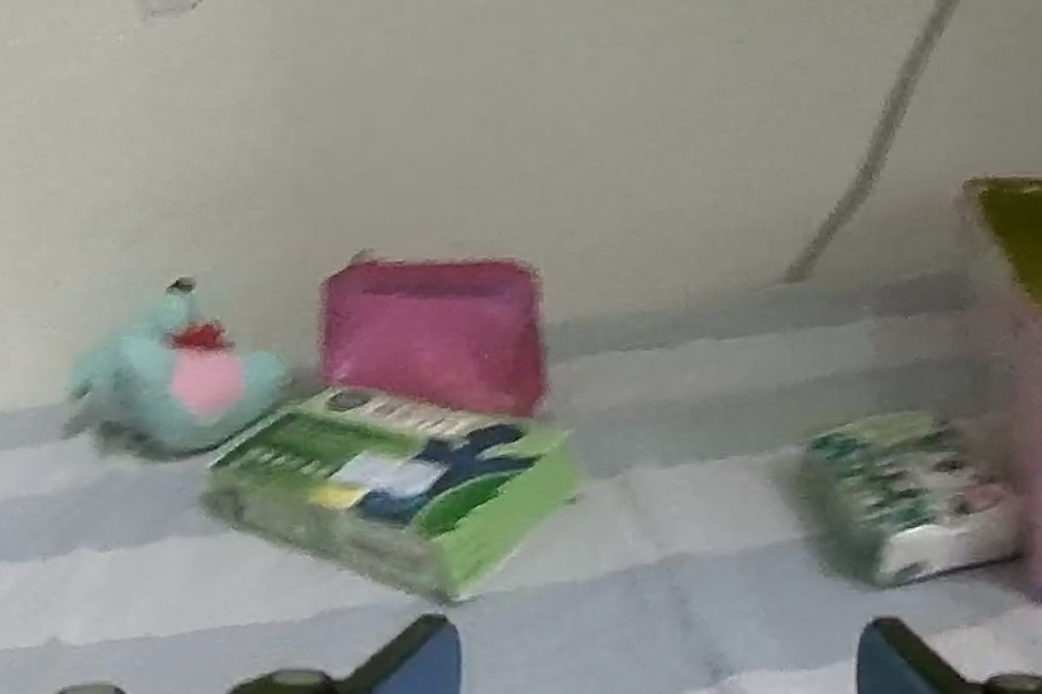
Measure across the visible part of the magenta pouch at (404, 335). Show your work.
True size ≈ 10.0 cm
Edge pixels: (319, 332), (544, 340)
Size in pixels = √((544 - 319)² + (340 - 332)²) = 225 px
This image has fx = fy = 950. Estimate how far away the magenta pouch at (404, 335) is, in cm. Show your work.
Depth = focal length · true size / size in pixels = 950 · 10.0 / 225 = 42.2 cm
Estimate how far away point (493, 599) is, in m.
0.294
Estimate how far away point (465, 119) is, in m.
0.454
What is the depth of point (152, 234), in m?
0.435
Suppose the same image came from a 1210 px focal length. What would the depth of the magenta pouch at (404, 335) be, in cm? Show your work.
Depth = focal length · true size / size in pixels = 1210 · 10.0 / 225 = 53.8 cm
